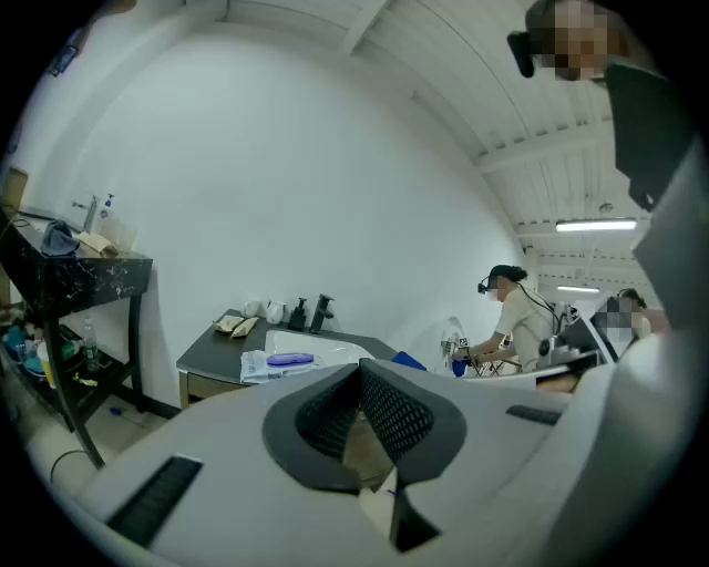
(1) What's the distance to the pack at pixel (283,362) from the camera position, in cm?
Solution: 33.9 cm.
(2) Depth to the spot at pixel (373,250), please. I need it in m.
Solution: 0.942 m.
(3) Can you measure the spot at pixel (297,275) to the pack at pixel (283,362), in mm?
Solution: 483 mm.
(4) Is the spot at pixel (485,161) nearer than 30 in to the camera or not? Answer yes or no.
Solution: No.
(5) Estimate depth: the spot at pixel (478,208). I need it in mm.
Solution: 1534 mm.
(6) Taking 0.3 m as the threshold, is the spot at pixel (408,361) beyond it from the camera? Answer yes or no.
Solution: Yes.
